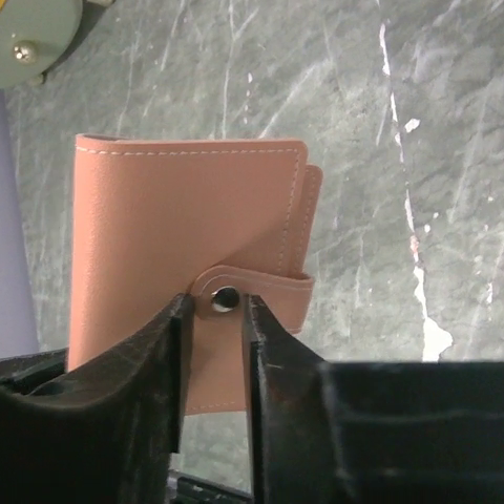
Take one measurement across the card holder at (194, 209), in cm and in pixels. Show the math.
Actual span ~ 8.0 cm
Opposite edges: (73, 271), (311, 278)
Span in the image = sqrt((311 - 73)**2 + (278 - 271)**2) = 238 px
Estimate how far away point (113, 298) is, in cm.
14.1
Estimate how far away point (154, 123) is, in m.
0.41
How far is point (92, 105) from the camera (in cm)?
47.0
